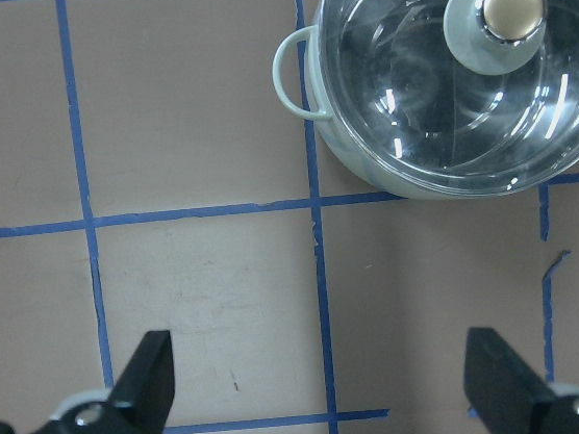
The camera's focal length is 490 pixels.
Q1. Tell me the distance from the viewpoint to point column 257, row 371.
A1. 0.524 meters

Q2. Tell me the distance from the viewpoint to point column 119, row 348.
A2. 0.521 meters

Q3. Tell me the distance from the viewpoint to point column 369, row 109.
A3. 0.404 meters

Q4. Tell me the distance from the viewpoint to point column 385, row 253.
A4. 0.515 meters

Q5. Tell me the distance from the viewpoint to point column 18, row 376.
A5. 0.521 meters

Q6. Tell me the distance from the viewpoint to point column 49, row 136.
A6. 0.503 meters

